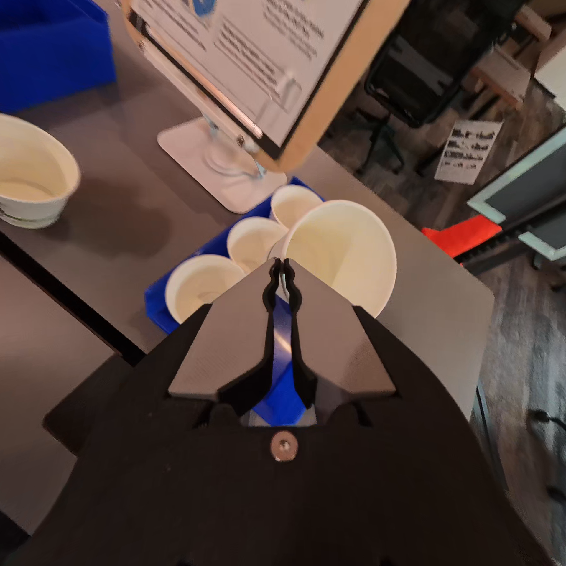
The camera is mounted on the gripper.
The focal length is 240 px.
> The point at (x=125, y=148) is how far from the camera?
I'd say 426 mm.
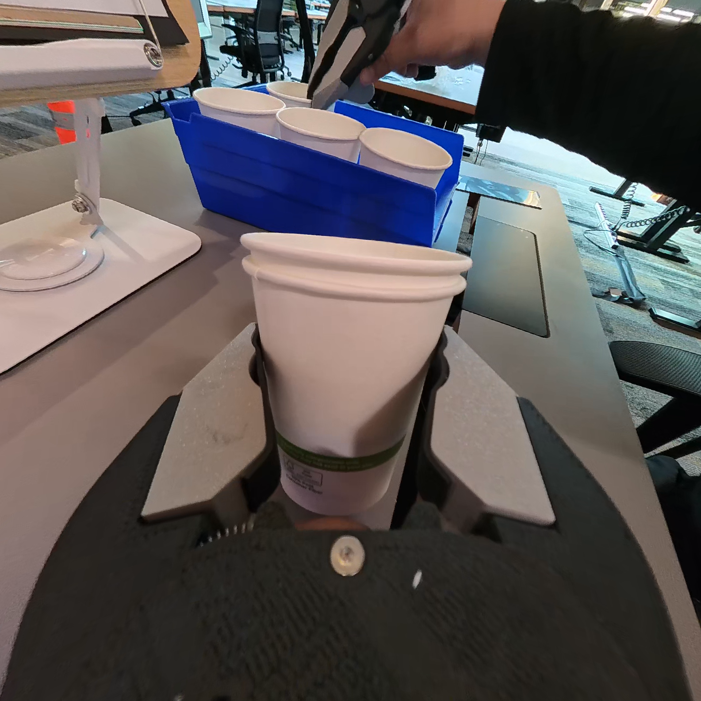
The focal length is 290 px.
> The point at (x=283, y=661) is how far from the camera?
I'd say 39 mm.
